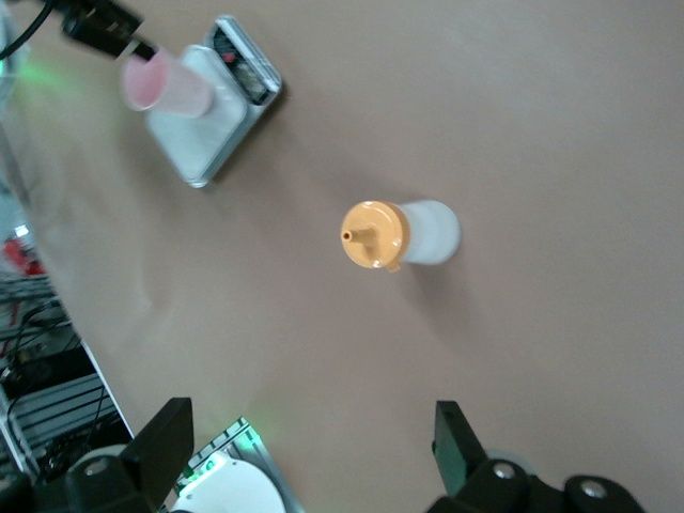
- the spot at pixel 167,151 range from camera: 60.0 cm.
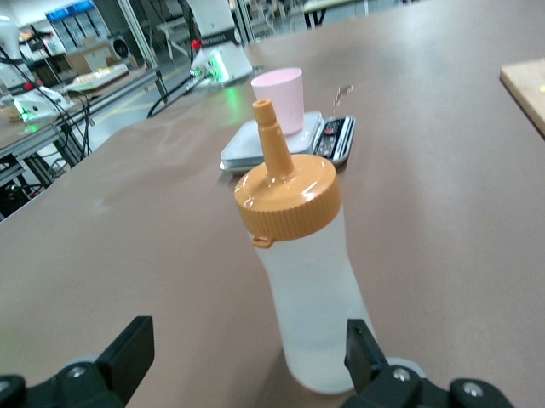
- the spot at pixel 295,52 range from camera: 119.8 cm.
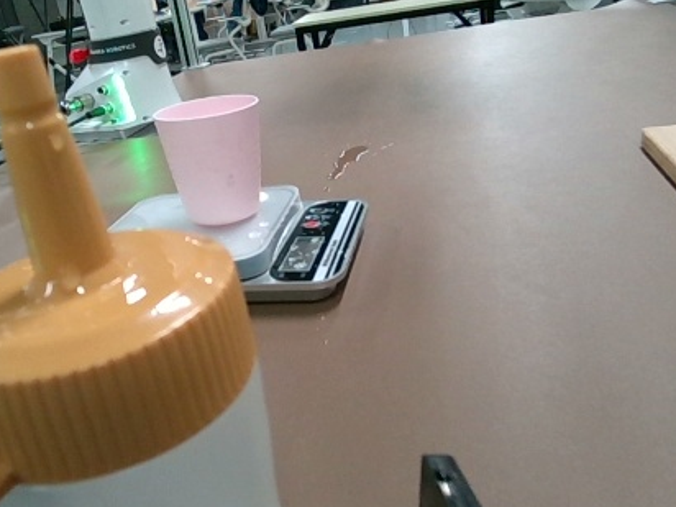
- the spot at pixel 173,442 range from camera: 9.0 cm.
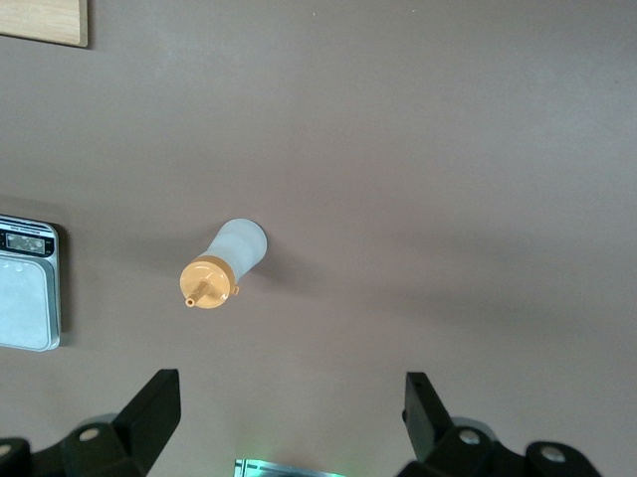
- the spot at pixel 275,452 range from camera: 65.1 cm.
